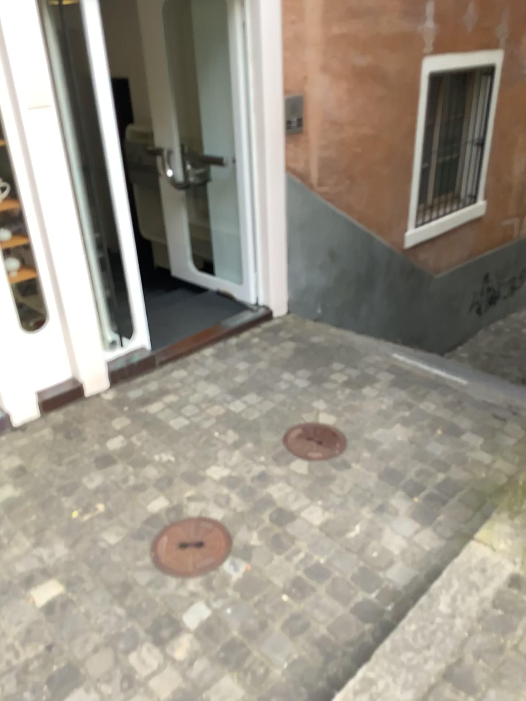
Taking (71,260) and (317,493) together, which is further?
(71,260)

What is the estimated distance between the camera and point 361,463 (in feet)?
8.59

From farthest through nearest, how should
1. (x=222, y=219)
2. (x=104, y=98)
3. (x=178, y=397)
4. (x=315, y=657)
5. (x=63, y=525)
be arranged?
(x=222, y=219)
(x=178, y=397)
(x=104, y=98)
(x=63, y=525)
(x=315, y=657)

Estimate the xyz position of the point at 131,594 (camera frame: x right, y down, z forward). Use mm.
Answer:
(-448, 865, 1969)

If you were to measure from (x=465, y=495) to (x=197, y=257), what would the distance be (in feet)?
9.80

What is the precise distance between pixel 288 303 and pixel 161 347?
1.04 m

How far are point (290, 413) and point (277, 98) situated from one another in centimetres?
188

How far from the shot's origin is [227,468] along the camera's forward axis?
2.61m

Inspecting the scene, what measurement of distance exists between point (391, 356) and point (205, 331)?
121 centimetres

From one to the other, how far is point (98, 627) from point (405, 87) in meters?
4.18

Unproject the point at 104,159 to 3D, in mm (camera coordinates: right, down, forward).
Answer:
(-805, -940, 2924)

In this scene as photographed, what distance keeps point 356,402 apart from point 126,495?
1.31 metres

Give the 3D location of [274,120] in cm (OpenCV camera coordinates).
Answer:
(7, -135, 347)

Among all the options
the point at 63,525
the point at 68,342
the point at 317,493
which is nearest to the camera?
the point at 63,525

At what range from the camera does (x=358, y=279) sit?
469cm

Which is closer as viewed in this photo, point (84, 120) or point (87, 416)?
point (84, 120)

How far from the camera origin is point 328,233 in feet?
13.8

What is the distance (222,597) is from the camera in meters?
1.96

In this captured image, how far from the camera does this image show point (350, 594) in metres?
1.95

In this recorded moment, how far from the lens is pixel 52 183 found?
8.71ft

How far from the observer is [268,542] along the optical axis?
2.19m

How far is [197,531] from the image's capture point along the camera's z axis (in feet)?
7.36
